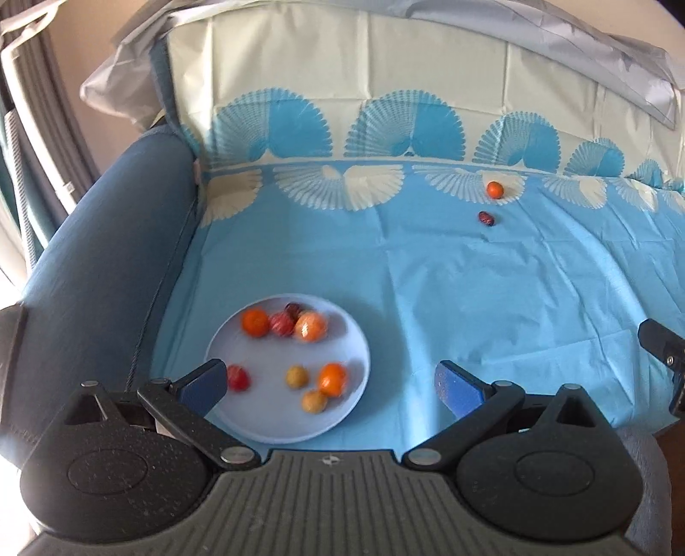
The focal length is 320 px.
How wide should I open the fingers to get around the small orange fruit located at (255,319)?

Around 3.6 cm.

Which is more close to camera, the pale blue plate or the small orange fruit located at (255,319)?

The pale blue plate.

